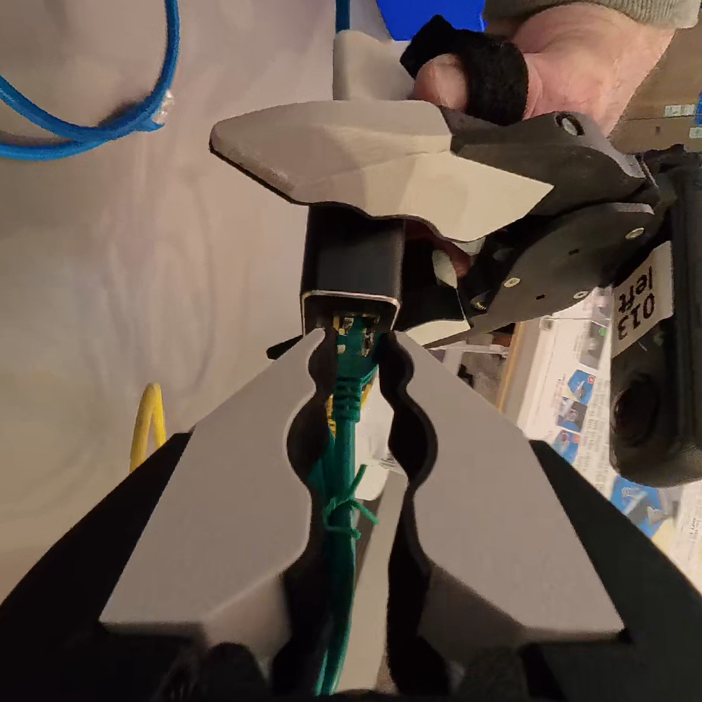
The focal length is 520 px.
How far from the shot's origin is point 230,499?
79 mm

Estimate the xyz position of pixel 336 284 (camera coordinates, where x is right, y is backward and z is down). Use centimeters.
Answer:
(-0.4, -13.8, -1.7)

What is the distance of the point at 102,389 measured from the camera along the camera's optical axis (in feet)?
1.00

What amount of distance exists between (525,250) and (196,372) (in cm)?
25.7

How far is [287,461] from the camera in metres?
0.09

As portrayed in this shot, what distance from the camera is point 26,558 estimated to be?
0.921 ft

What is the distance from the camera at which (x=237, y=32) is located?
352 millimetres

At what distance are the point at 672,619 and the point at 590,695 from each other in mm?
17

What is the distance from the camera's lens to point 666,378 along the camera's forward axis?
16.0 cm

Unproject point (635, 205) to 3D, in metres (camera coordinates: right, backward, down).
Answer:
(0.090, -0.165, -0.045)

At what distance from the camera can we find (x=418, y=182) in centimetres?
13.5

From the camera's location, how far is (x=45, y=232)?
0.886 ft

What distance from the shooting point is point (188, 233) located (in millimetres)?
342

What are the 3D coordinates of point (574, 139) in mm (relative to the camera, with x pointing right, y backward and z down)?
(58, -138, -54)
